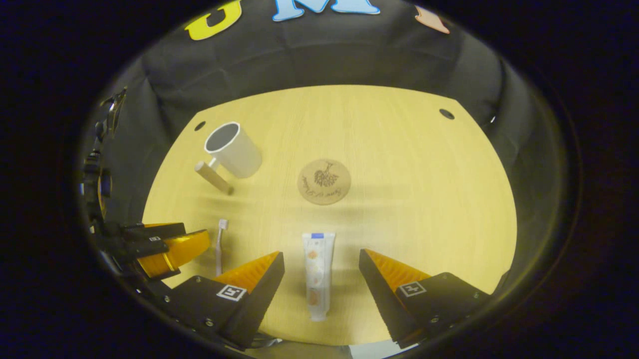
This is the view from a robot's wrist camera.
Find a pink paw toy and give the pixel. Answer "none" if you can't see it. none
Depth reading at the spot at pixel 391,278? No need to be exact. 0.09 m.
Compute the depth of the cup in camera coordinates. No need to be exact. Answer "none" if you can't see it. 0.23 m.
